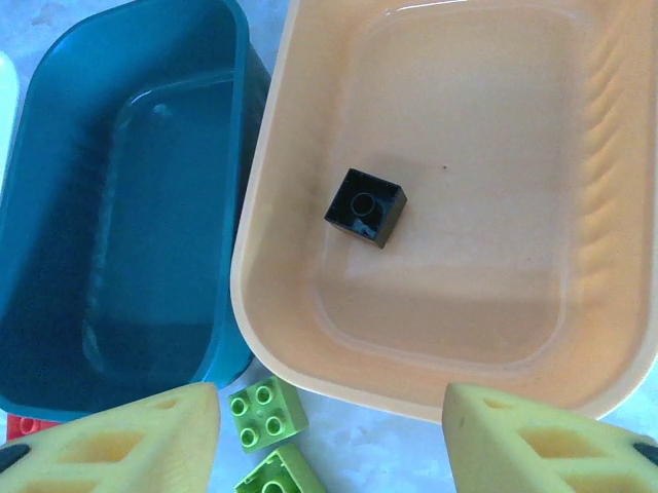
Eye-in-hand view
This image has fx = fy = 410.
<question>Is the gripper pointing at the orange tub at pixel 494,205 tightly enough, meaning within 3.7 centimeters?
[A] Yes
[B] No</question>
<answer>B</answer>
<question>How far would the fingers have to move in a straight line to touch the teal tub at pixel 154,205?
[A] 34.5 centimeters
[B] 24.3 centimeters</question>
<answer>B</answer>
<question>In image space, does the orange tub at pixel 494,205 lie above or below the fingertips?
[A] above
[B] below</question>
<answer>A</answer>
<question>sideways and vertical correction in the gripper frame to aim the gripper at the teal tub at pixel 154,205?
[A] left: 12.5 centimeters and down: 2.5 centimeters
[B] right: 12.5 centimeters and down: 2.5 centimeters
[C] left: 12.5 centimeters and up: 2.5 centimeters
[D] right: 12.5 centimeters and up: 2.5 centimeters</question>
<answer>A</answer>
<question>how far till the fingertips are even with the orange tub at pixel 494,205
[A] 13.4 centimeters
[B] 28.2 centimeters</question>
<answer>A</answer>
